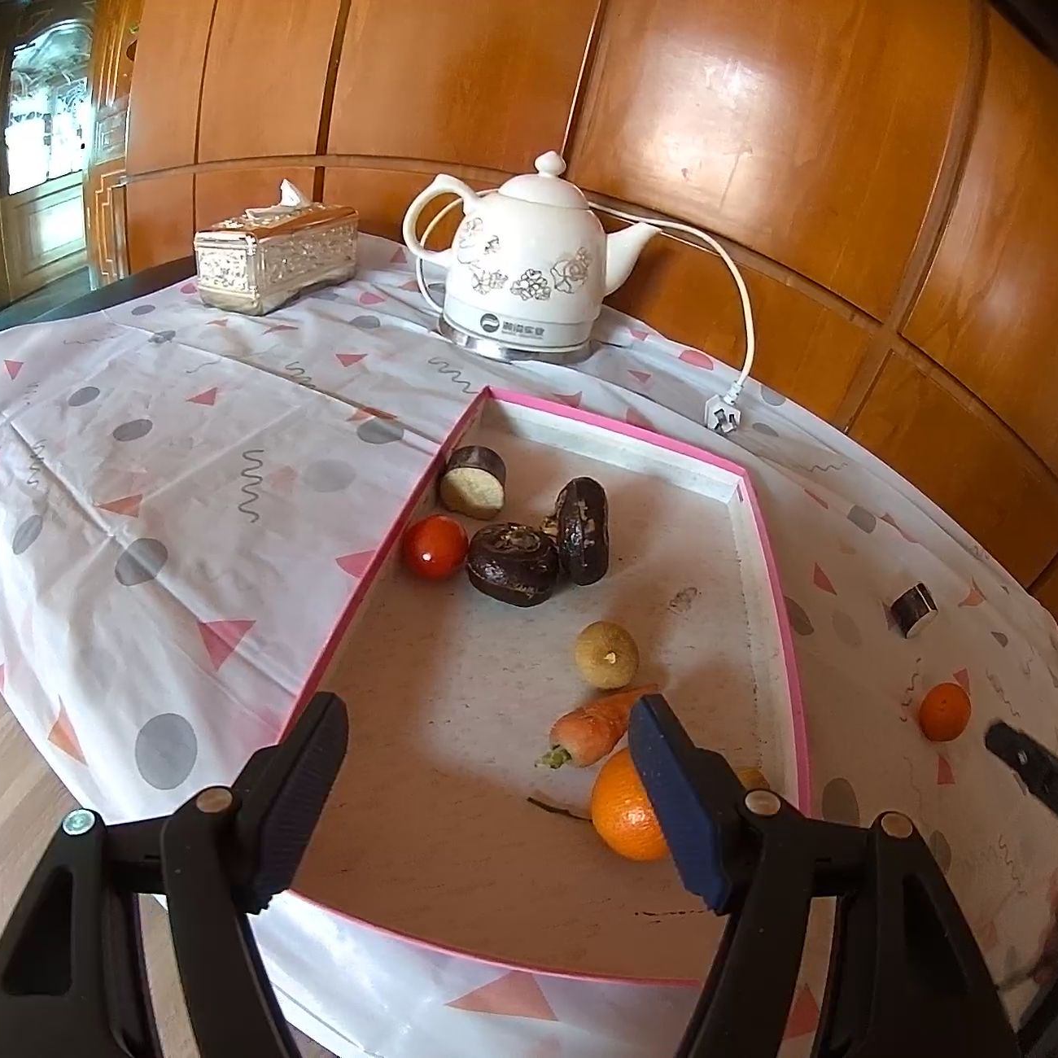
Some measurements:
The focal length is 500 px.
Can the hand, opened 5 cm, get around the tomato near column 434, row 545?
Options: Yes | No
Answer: Yes
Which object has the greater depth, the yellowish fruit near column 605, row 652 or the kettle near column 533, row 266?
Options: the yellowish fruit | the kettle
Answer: the kettle
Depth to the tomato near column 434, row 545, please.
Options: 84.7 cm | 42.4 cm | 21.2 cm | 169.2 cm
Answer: 21.2 cm
